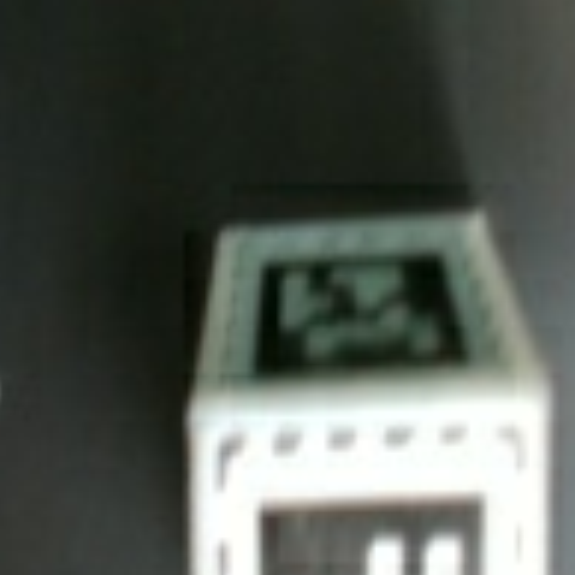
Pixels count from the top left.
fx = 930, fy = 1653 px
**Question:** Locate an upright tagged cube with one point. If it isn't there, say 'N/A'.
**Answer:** column 370, row 530

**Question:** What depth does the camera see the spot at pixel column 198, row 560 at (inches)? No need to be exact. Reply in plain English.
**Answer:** About 3 inches from the camera.

